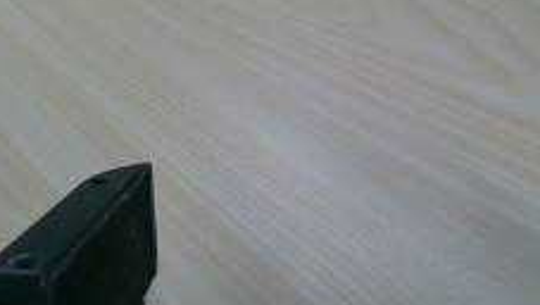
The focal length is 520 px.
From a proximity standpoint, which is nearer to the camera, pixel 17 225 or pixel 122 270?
pixel 122 270

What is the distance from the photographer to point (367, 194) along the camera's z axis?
158 millimetres

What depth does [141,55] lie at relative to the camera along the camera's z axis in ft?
0.703

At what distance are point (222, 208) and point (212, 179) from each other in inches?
0.46

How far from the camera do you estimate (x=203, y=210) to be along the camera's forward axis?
16.4 centimetres

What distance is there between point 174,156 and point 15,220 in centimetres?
5.5

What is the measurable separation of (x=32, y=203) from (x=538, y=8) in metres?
0.198

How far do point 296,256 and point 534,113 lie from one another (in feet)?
0.301

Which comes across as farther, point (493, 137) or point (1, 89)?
point (1, 89)

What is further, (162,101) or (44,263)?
(162,101)

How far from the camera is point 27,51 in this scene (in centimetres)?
22.8

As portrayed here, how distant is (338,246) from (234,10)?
0.391 ft

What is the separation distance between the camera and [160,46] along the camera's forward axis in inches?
8.50

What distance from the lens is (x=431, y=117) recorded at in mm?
171

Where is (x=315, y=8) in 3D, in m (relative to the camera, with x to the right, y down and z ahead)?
(0.019, -0.060, 0.215)

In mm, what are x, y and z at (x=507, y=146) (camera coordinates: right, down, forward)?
(76, -2, 159)

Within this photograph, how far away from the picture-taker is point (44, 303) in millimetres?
65

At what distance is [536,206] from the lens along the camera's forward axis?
5.74 inches

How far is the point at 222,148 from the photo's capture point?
0.178 m

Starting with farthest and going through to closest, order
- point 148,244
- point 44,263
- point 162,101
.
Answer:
point 162,101, point 148,244, point 44,263

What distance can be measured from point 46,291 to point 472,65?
16.1 cm

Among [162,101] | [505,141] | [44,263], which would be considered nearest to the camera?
[44,263]

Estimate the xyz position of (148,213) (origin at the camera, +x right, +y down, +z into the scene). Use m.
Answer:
(-0.022, 0.011, 0.098)
